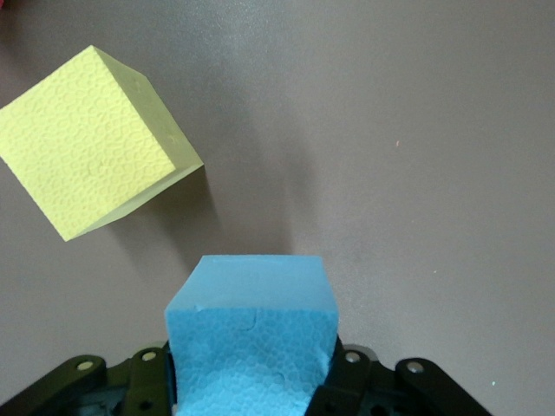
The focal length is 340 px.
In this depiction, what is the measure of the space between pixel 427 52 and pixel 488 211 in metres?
0.108

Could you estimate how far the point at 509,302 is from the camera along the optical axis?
0.752 ft

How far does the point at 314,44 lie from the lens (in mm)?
196

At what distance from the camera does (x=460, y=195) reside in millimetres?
215

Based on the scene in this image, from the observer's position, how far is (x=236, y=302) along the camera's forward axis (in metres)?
0.116

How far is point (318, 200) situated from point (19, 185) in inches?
7.27

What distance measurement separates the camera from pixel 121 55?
0.635ft

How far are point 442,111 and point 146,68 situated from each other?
180 millimetres

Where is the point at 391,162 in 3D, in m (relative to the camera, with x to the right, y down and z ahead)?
(0.070, -0.031, 0.210)

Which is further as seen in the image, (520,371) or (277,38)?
(520,371)

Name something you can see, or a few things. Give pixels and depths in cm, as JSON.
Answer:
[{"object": "yellow foam cube", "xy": [91, 139], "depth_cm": 14.1}, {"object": "light blue matte foam cube", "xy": [251, 334], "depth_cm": 11.5}]

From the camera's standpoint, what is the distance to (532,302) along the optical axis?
23.0 cm

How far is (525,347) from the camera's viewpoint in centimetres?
23.6

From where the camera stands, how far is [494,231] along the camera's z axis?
0.722 feet

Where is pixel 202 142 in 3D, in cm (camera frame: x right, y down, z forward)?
(-4.7, -4.2, 20.4)

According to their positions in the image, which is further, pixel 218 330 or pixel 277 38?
pixel 277 38

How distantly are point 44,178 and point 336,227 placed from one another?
0.157 m

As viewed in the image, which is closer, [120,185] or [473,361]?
[120,185]
